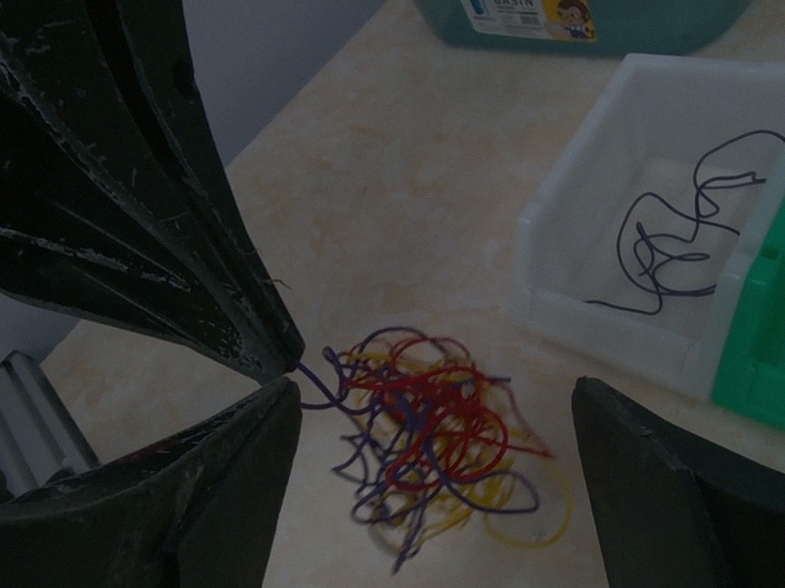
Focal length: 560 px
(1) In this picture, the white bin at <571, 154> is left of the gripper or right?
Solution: Right
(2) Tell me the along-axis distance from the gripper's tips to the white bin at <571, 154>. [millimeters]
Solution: About 198mm
